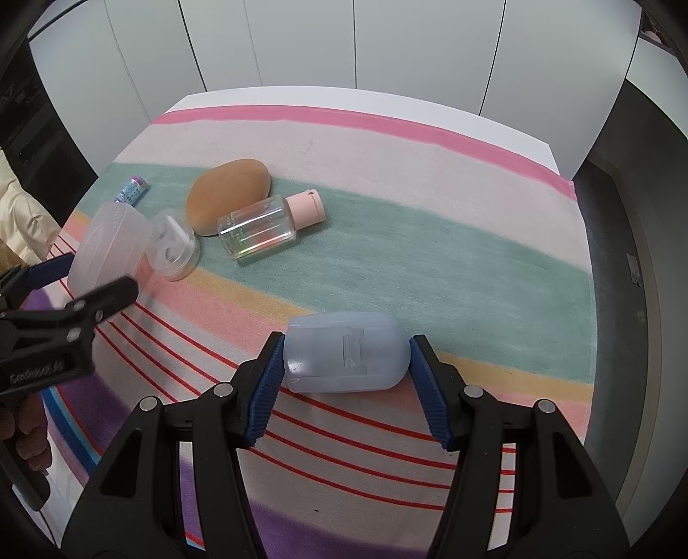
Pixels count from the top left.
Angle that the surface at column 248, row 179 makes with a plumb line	78°
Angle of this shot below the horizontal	64°
